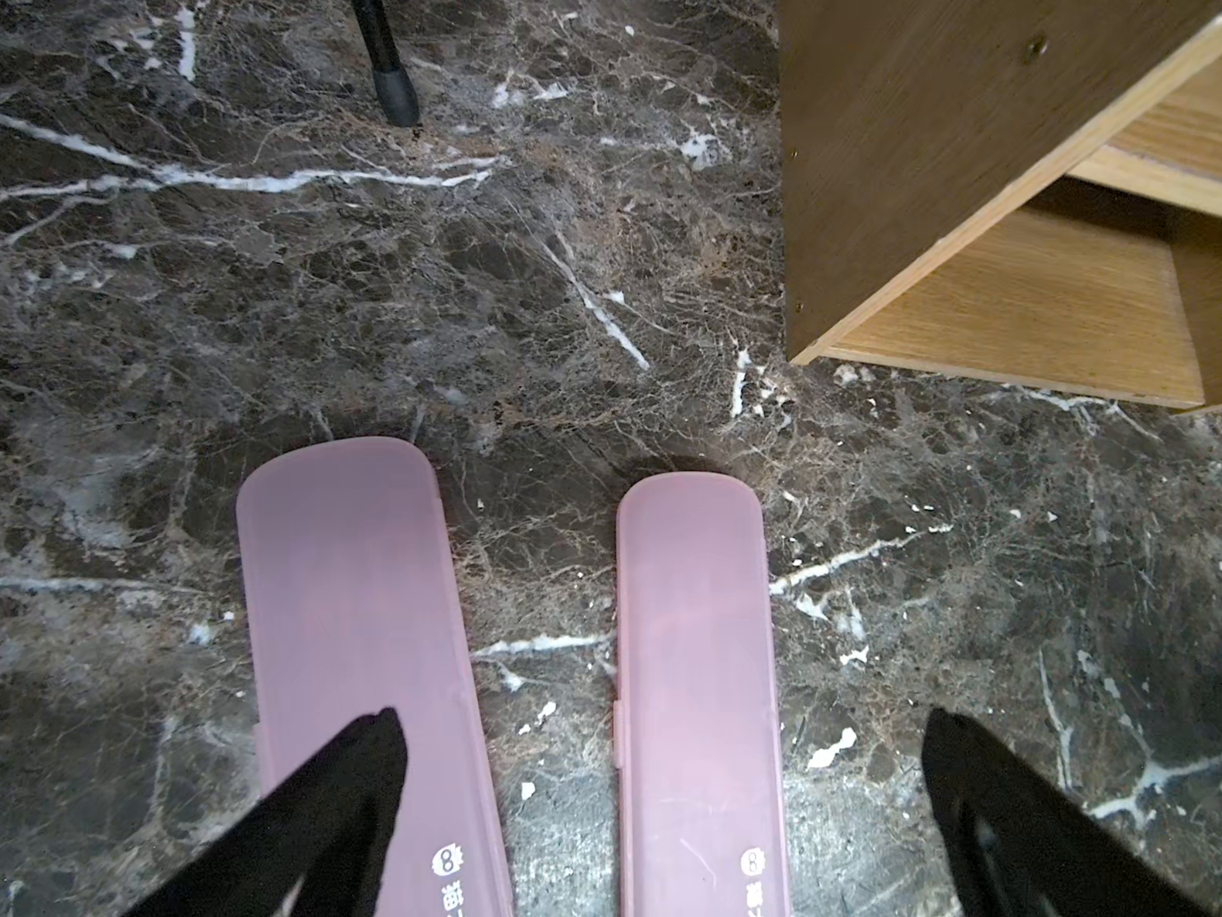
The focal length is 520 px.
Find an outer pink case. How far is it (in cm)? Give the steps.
Location: (704, 859)
Opposite edges: (617, 701), (775, 695)
Size in pixels = sqrt((775 - 617)^2 + (701 - 695)^2) = 158 px
Real size: about 7.4 cm
Depth = focal length * real size / size in pixels = 520 * 7.4 / 158 = 24.4 cm
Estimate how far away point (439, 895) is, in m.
0.197
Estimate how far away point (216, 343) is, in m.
0.234
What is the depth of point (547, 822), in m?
0.227
